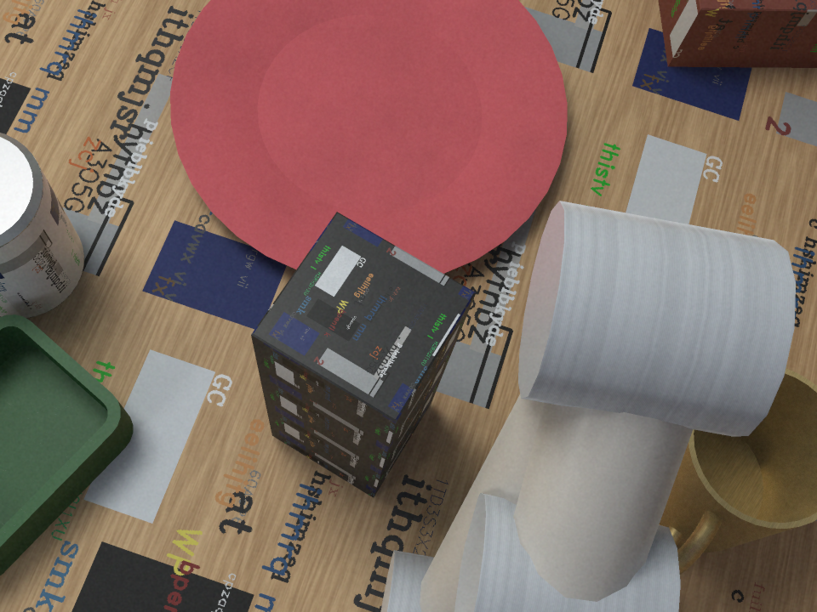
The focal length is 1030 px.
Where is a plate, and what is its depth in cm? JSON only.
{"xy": [369, 121], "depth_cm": 69.2}
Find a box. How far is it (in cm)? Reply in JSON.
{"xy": [357, 351], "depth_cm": 43.4}
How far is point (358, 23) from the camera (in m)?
0.717
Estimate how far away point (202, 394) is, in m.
0.624
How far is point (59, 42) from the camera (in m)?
0.698
